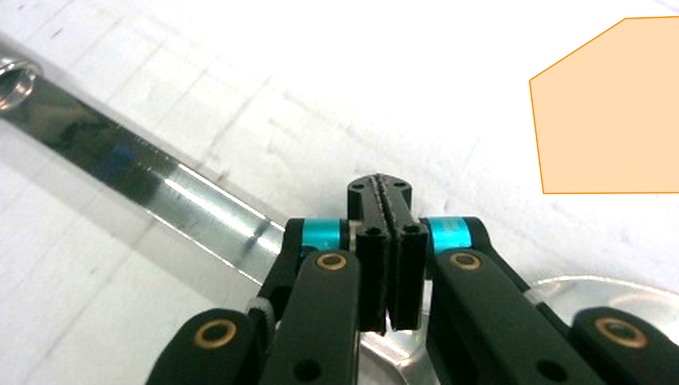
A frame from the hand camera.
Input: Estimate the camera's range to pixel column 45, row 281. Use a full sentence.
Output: From the lens, pixel column 45, row 281 is about 3.9in away.
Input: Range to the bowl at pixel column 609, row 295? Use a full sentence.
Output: In this image, the depth of the bowl at pixel column 609, row 295 is roughly 3.9in.
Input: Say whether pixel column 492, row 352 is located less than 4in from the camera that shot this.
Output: Yes
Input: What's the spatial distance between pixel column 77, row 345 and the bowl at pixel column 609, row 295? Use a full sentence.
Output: As the crow flies, pixel column 77, row 345 to the bowl at pixel column 609, row 295 is 5.9in.
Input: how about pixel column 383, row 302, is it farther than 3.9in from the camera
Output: No
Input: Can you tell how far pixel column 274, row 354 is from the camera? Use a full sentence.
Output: The range from the camera to pixel column 274, row 354 is 1.8in.
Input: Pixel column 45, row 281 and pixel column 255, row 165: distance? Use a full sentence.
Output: As the crow flies, pixel column 45, row 281 to pixel column 255, row 165 is 2.7in.
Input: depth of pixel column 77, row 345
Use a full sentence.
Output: Looking through the camera, pixel column 77, row 345 is about 3.8in away.
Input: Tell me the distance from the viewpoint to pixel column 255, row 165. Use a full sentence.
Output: Seen from the camera, pixel column 255, row 165 lies at a depth of 4.5in.
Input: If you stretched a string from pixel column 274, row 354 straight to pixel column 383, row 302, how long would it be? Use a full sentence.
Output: In the real scene, pixel column 274, row 354 and pixel column 383, row 302 are separated by 1.3in, point to point.
